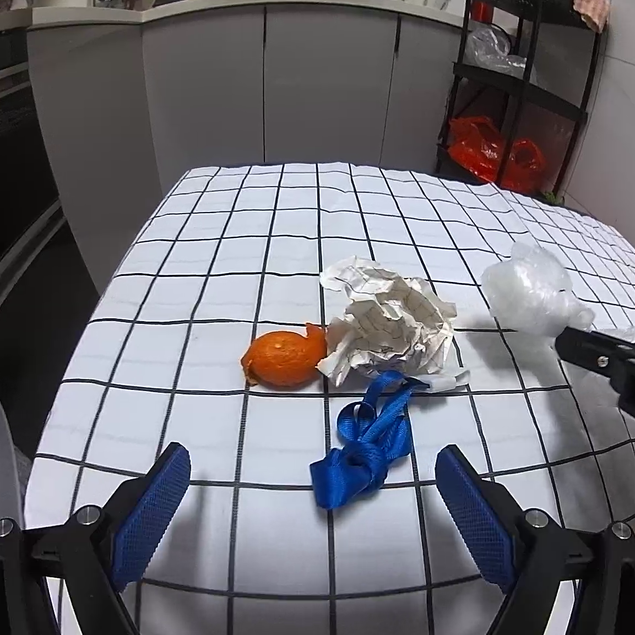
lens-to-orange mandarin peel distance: 153 mm.
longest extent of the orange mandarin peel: 41 mm.
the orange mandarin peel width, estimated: 28 mm.
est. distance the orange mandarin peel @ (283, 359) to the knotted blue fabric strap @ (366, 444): 54 mm.
